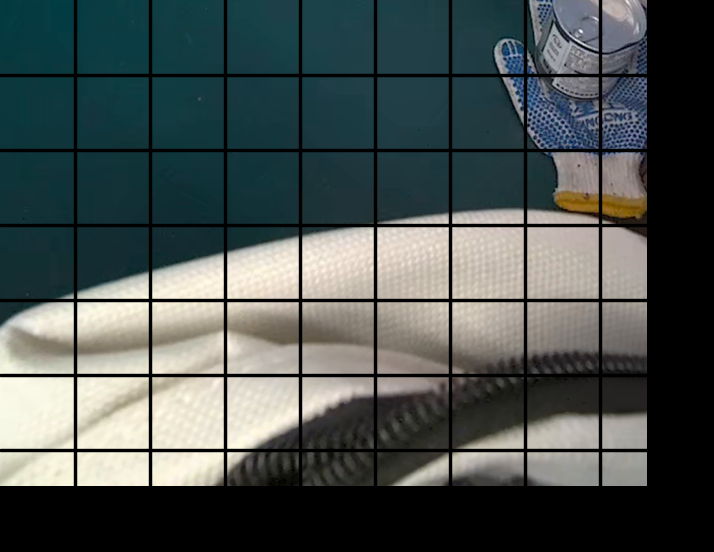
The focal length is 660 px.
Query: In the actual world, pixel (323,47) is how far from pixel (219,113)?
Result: 0.100 m
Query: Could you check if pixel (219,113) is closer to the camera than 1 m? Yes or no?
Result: Yes
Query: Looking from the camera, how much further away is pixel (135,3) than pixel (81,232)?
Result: 0.078 m
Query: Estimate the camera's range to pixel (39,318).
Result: 0.123 m
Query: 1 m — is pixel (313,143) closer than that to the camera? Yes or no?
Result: Yes
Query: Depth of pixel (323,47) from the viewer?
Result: 0.540 m
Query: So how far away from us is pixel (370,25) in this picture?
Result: 0.554 m
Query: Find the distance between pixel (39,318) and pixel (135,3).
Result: 0.473 m
